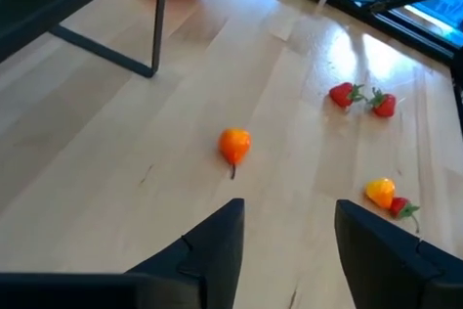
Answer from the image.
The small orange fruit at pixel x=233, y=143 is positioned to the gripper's left.
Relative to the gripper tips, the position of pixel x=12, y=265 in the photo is lower.
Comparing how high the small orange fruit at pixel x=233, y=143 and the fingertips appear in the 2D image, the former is higher.
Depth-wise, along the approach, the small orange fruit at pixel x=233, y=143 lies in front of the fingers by 8 in.
